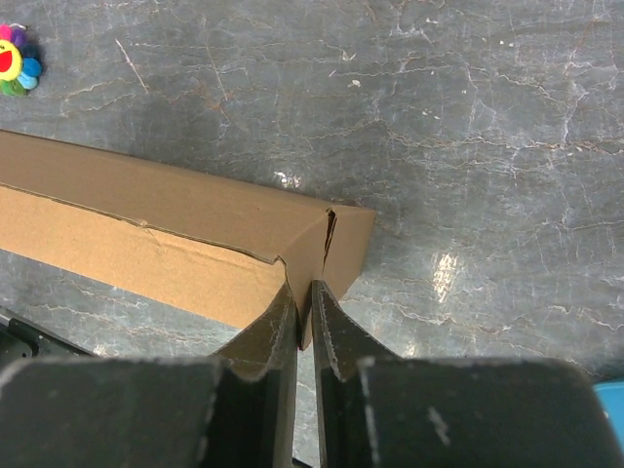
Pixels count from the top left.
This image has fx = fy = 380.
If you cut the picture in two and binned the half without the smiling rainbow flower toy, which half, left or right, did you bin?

Right

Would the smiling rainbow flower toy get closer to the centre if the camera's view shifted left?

Yes

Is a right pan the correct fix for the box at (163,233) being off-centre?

No

